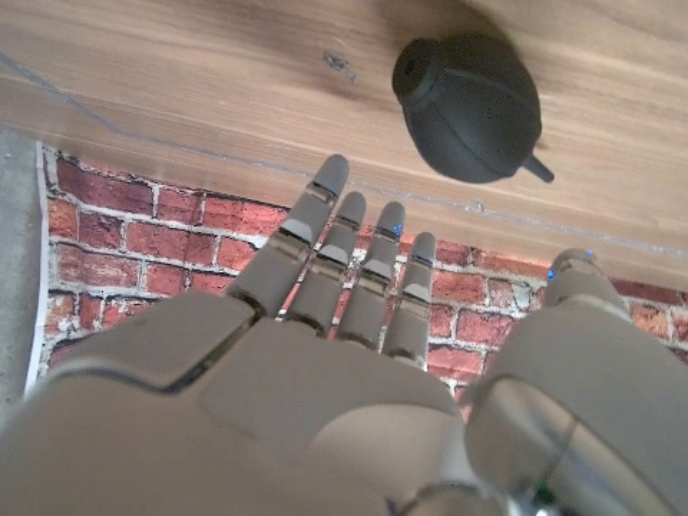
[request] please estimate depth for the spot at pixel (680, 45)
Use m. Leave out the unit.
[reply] 0.110
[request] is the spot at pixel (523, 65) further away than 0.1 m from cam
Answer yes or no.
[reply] yes
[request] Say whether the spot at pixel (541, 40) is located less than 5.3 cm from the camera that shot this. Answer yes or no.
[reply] no
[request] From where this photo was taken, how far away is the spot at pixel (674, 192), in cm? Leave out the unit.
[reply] 21.6
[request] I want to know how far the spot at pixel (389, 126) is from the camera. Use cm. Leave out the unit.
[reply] 22.5
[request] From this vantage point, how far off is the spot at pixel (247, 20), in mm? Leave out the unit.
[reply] 160
